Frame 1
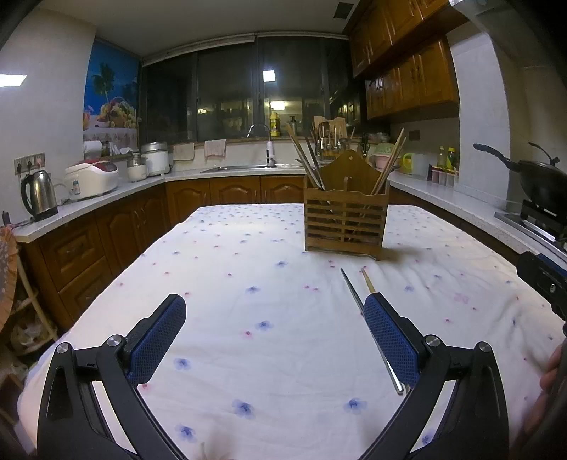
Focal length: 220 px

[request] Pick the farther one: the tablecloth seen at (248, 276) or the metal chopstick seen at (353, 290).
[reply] The tablecloth.
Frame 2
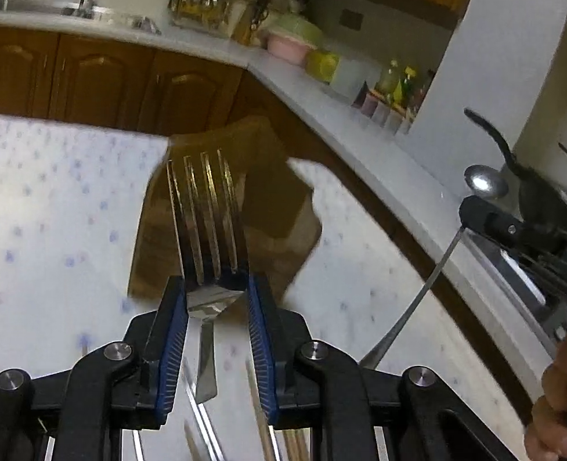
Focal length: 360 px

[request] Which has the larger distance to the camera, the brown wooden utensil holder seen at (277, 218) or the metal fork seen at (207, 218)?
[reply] The brown wooden utensil holder.
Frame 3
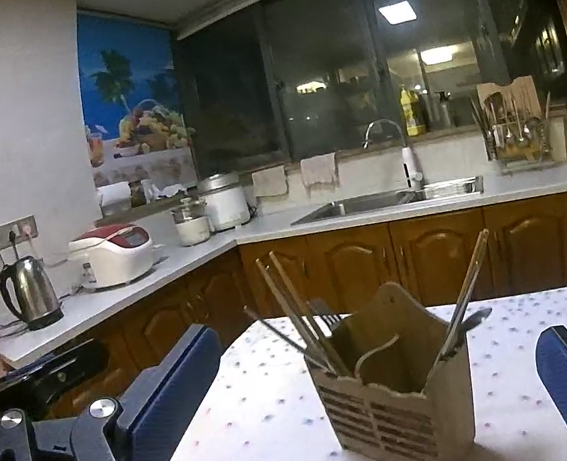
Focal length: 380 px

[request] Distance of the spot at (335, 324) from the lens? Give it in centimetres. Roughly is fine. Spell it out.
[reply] Thirty-nine centimetres.
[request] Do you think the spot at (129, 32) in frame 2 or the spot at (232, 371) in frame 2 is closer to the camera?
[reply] The spot at (232, 371) in frame 2.
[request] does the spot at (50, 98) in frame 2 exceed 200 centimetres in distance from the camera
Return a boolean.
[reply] False
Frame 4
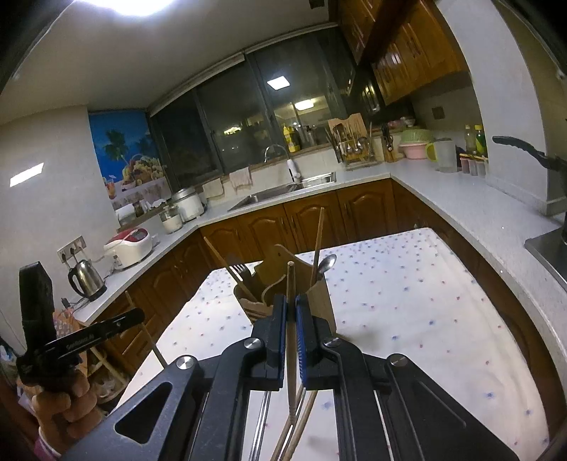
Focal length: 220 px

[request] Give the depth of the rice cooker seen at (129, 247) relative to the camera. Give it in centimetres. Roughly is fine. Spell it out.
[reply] One hundred five centimetres.
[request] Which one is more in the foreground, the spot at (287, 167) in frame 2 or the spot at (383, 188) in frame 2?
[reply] The spot at (287, 167) in frame 2.
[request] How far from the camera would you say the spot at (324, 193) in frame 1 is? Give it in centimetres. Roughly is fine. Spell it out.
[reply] Thirty-five centimetres.
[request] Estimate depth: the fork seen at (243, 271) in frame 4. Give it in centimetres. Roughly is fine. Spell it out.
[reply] Thirty-eight centimetres.
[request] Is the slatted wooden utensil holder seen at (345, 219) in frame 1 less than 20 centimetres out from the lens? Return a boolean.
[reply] False
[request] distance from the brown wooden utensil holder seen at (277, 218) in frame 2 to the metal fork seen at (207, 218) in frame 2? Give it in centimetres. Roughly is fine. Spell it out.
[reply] Twenty-three centimetres.
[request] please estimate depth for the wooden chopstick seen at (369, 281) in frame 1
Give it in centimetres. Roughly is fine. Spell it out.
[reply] Twenty-nine centimetres.
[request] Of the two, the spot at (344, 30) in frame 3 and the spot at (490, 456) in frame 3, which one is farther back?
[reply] The spot at (344, 30) in frame 3.
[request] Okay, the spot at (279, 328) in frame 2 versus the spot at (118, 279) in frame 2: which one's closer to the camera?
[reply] The spot at (279, 328) in frame 2.
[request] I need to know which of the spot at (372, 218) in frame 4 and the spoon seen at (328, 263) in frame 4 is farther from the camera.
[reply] The spot at (372, 218) in frame 4.
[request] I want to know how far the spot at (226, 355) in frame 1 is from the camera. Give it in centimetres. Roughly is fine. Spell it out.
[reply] Eighteen centimetres.
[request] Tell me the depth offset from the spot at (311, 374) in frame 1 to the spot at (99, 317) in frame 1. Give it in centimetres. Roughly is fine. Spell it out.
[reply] Four centimetres.
